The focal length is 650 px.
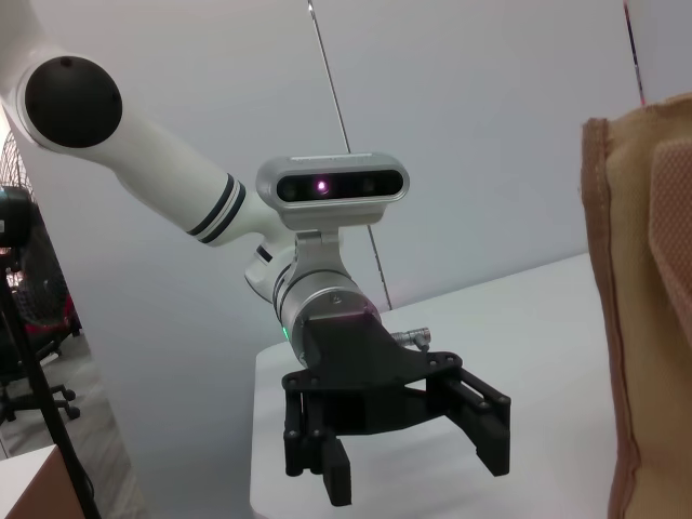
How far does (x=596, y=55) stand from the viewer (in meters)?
0.864

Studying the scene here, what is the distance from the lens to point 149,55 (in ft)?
2.608

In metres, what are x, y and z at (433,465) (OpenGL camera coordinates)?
(0.056, -0.144, -0.464)

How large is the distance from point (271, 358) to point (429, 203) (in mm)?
288

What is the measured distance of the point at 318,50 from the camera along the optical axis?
2.685ft

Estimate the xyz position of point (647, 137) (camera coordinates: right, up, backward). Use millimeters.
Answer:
(117, 49, -264)

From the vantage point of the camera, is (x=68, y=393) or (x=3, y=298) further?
(x=68, y=393)

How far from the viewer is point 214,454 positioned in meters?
0.886

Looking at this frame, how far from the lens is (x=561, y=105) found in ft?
2.850

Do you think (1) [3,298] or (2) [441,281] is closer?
(2) [441,281]

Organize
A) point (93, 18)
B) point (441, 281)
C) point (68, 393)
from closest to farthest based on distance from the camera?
point (93, 18), point (441, 281), point (68, 393)

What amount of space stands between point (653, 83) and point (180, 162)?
2.182 feet

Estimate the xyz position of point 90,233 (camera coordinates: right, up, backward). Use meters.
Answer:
(-0.326, 0.035, -0.818)

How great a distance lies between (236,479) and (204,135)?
1.511 feet

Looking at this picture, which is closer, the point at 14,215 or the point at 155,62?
the point at 155,62

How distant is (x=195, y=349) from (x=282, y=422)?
29.8cm

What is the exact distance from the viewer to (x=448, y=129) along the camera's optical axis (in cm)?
85.4

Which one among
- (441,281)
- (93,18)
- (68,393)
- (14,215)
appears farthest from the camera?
(68,393)

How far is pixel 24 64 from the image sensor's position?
16.98 inches

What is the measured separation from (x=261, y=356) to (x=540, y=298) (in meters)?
0.345

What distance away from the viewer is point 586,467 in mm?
417

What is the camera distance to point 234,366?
86.9 centimetres

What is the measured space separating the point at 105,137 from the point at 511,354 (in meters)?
0.400
